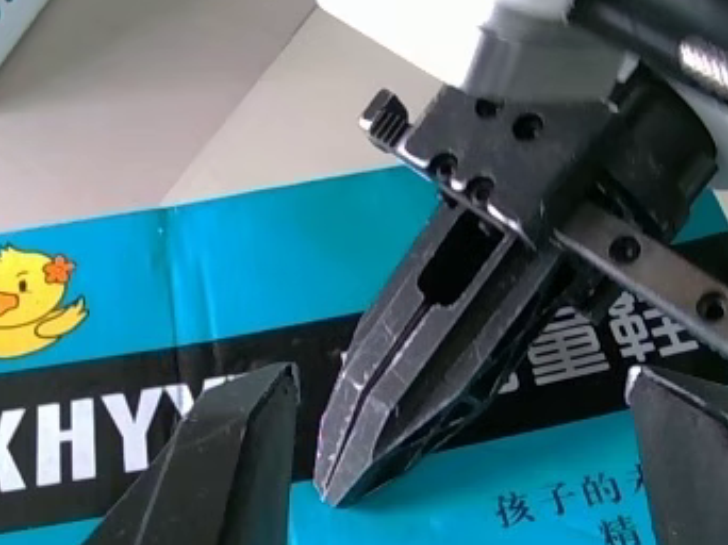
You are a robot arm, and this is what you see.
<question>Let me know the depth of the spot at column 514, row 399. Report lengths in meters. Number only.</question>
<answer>0.190</answer>
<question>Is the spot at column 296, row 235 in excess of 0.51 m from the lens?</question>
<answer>no</answer>
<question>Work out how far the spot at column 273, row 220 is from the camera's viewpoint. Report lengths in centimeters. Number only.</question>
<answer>21.9</answer>
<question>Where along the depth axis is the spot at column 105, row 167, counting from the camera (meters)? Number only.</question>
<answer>0.320</answer>
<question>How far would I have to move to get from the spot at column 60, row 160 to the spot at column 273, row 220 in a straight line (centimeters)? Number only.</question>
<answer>14.0</answer>
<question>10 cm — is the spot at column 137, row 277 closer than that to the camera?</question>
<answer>no</answer>
